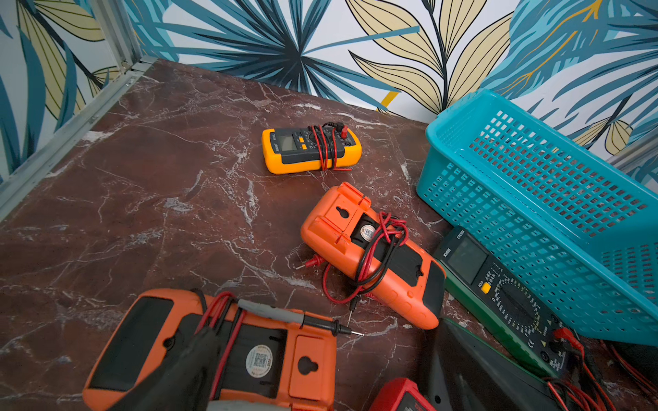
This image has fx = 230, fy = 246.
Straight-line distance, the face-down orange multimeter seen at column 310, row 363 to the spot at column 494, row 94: 0.501 m.
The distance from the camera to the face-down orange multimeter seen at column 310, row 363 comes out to 0.189 m.
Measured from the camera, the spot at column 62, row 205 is 0.245 m away.
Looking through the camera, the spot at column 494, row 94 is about 0.421 m away.
